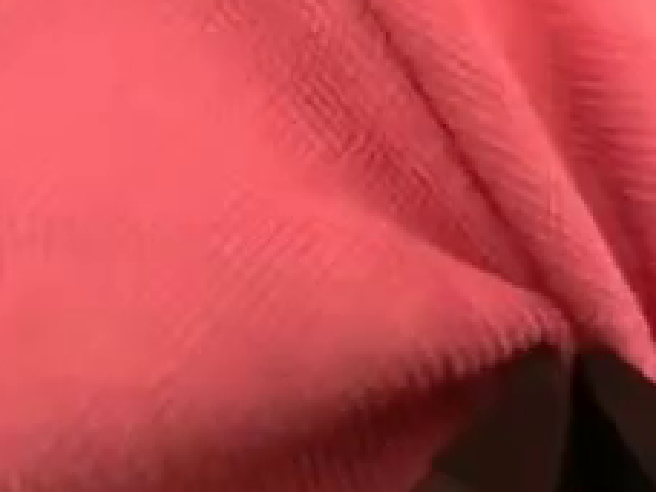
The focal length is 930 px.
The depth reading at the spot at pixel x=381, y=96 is 11.7 centimetres.
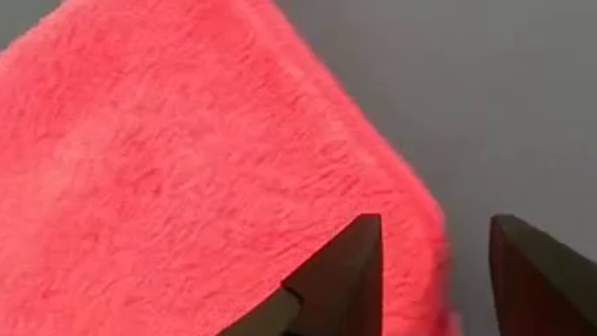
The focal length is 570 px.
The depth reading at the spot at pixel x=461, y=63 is 17.8 centimetres.
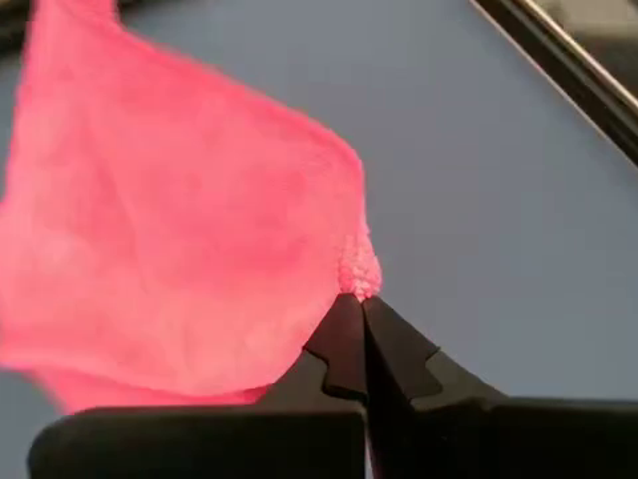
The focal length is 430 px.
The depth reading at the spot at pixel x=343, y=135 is 41.1 centimetres.
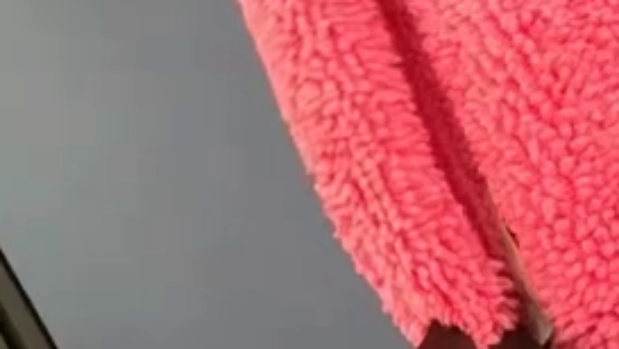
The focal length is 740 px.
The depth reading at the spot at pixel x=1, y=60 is 23.7 centimetres.
